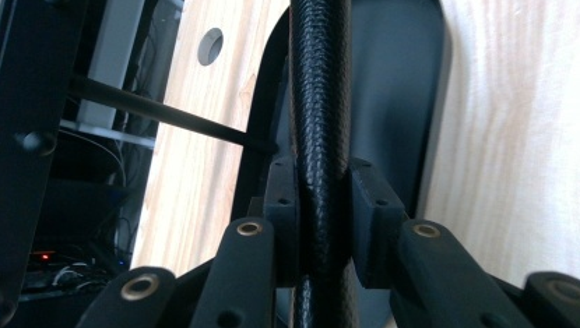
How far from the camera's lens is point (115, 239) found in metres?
1.63

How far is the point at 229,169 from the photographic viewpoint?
32.9cm

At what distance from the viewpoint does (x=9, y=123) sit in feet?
0.45

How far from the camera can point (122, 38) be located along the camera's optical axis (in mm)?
1392

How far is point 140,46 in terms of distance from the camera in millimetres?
1484

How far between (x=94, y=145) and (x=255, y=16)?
154.9cm

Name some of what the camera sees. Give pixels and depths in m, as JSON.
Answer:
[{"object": "black textured rod", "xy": [320, 102], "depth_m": 0.098}]

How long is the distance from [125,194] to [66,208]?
243mm

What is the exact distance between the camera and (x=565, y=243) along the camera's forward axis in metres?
0.16

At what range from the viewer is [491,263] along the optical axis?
179mm

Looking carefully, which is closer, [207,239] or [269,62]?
[269,62]

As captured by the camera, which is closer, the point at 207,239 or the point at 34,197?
the point at 34,197

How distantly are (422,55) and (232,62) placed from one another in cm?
21.5

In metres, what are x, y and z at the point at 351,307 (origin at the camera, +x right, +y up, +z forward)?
(0.018, -0.042, 0.089)

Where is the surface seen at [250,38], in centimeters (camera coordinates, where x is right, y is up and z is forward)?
(-4.4, 14.1, 34.0)

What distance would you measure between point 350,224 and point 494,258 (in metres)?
0.14

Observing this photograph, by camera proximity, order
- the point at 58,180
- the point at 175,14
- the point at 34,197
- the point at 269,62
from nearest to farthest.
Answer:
1. the point at 34,197
2. the point at 269,62
3. the point at 58,180
4. the point at 175,14

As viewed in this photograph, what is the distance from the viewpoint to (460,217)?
7.56 inches
